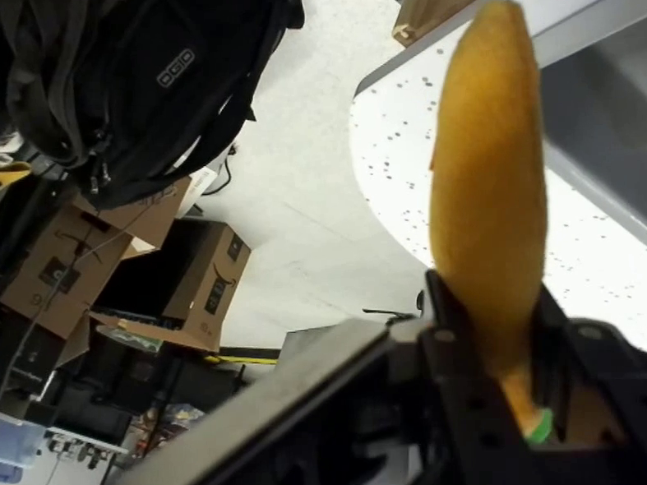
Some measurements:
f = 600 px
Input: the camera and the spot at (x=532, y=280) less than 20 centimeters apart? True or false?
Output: True
